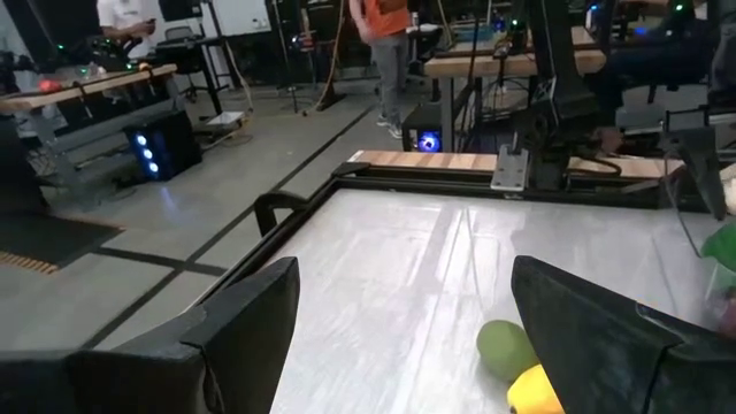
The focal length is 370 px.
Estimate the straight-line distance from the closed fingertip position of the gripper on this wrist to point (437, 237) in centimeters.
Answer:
42.2

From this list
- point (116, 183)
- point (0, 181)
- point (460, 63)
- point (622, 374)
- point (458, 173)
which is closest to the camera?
point (622, 374)

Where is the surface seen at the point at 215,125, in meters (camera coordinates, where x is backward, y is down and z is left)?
(-3.839, -0.875, 1.613)

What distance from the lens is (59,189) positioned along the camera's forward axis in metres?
3.040

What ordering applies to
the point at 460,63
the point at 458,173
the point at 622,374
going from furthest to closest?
1. the point at 460,63
2. the point at 458,173
3. the point at 622,374

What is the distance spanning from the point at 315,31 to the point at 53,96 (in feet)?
8.477

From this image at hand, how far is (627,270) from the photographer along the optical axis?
0.420m

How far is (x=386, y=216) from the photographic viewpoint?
1.935ft

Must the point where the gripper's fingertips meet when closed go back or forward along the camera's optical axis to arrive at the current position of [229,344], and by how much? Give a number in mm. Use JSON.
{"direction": "back", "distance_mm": 43}

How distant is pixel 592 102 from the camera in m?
0.493

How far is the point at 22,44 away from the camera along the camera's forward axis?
105.75 inches

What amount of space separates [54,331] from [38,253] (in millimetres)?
954

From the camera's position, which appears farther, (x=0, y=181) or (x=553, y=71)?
(x=0, y=181)

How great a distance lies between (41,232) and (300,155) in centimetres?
190.8

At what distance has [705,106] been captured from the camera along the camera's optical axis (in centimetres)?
29.6

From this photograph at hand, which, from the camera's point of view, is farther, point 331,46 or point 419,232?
point 331,46

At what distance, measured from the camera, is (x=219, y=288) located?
0.460 m

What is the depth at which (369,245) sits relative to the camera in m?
0.526

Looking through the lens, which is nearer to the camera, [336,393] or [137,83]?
[336,393]

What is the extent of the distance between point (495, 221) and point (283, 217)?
0.343m

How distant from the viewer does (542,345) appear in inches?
3.58

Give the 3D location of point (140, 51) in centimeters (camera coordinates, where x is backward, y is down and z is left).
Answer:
(-347.3, -150.1, 217.3)

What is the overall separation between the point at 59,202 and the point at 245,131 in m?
1.772

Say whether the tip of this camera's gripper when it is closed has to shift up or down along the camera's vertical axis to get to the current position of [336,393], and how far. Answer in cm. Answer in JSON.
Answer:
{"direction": "down", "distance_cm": 14.6}

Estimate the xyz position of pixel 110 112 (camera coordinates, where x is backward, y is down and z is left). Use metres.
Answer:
(-3.107, -0.829, 2.196)

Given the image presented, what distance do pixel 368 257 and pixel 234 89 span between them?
551.4cm

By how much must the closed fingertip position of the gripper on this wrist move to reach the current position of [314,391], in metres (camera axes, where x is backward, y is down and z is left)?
(-0.228, 0.146, 0.062)
